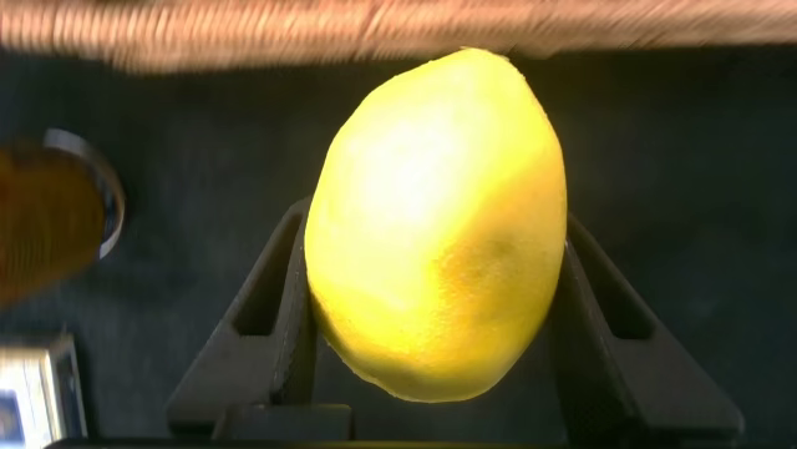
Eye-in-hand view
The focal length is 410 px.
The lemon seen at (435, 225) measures 0.062 meters across.
